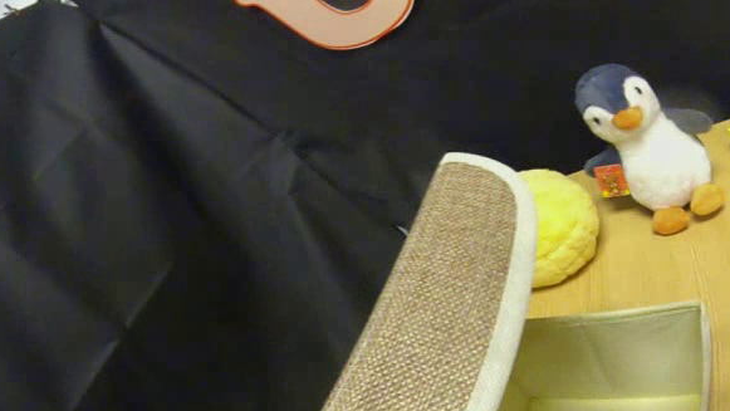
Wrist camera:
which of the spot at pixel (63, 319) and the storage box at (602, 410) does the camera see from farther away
I think the spot at pixel (63, 319).
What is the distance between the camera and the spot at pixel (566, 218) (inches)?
Depth: 16.8 inches.
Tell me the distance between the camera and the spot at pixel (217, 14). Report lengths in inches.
30.2 inches, roughly.
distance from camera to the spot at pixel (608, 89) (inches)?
About 14.7 inches from the camera.
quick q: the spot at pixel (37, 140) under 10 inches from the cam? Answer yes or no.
No.
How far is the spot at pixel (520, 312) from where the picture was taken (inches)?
About 4.5 inches.
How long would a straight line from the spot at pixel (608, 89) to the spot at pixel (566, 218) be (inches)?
Best guess: 6.9 inches.
